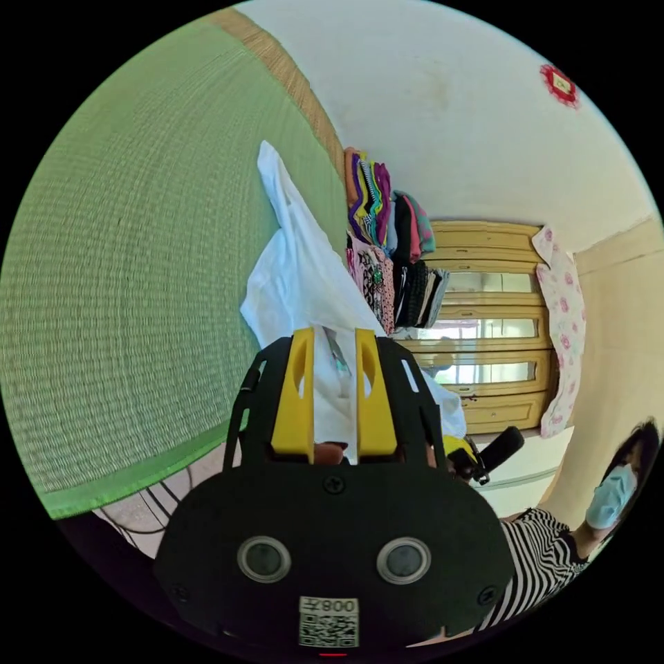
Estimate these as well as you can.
Ranking the spot at column 411, row 344 and the spot at column 352, row 193 by distance from the camera, which comes out farther? Answer: The spot at column 411, row 344 is deeper.
Tell me if the spot at column 274, row 284 is farther away than the spot at column 420, row 198. Answer: No
The spot at column 243, row 245 or the spot at column 389, row 405: which one is nearer the camera? Answer: The spot at column 389, row 405 is the nearer one.
Distance, the spot at column 274, row 284 to the spot at column 389, row 405 in inches? Answer: I get 10.3 in.
Estimate the distance between the camera and the spot at column 177, row 379. Measure in inches. Answer: Depth: 5.8 in.
